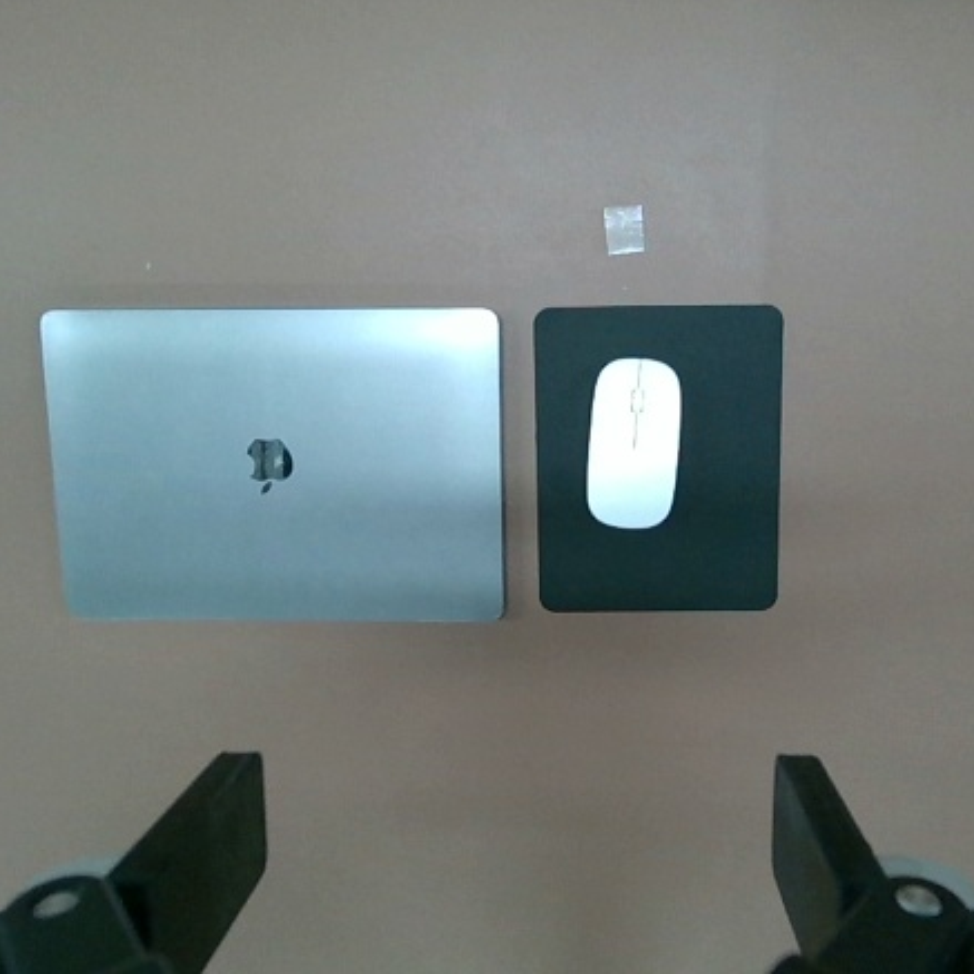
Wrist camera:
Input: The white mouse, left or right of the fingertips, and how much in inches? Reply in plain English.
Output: Maybe 2.0 inches to the right.
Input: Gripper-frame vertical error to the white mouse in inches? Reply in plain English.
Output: 1.6 inches up relative to the gripper axis.
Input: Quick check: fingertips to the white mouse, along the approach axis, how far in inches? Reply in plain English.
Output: 16.5 inches in the pointing direction.
